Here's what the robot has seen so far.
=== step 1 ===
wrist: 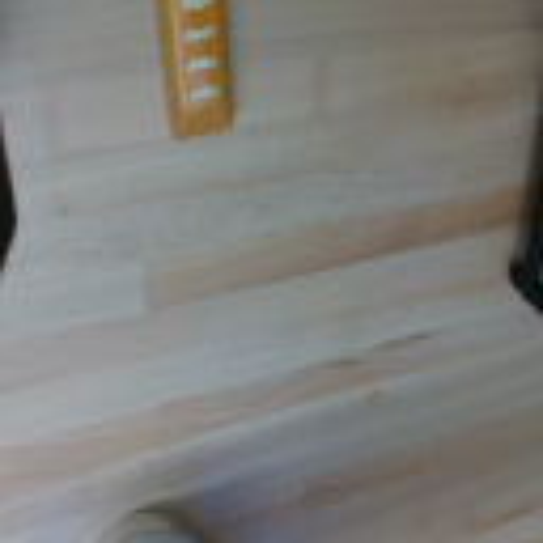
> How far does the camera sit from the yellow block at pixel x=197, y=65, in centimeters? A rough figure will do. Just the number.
38
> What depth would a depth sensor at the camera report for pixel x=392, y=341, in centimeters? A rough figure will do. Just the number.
55
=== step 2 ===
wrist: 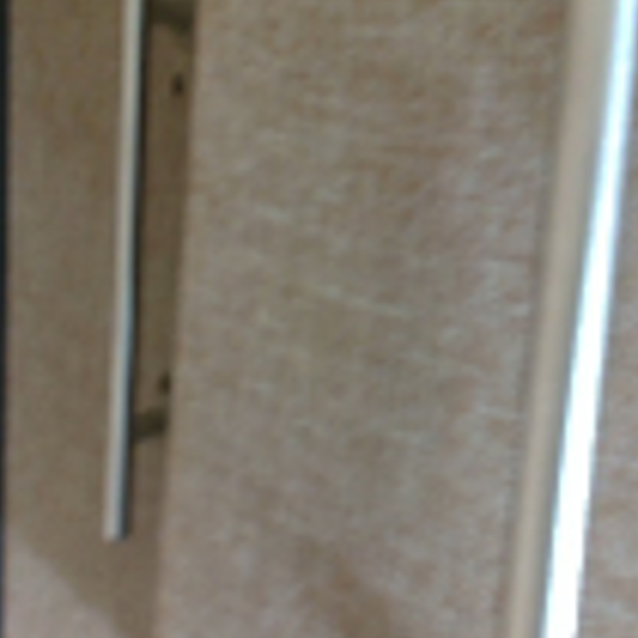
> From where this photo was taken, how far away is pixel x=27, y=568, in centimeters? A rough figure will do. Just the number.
42
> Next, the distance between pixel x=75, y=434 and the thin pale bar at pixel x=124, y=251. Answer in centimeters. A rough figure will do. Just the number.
9
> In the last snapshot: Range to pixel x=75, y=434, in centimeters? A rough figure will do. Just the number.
40
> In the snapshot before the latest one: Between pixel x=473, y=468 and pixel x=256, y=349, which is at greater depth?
pixel x=473, y=468
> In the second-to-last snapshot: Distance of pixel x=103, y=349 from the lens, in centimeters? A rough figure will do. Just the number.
46
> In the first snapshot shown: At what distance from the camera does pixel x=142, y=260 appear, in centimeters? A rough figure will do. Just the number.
44
